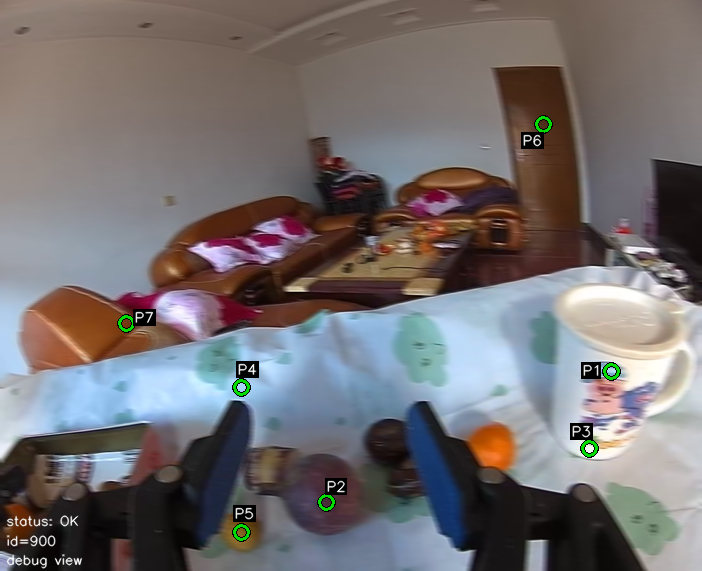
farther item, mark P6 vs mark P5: Mark P6.
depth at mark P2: 14.9 cm.
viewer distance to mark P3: 16.6 cm.
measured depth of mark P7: 103.9 cm.
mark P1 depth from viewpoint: 14.2 cm.
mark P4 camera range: 26.1 cm.
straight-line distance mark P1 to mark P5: 23.3 cm.
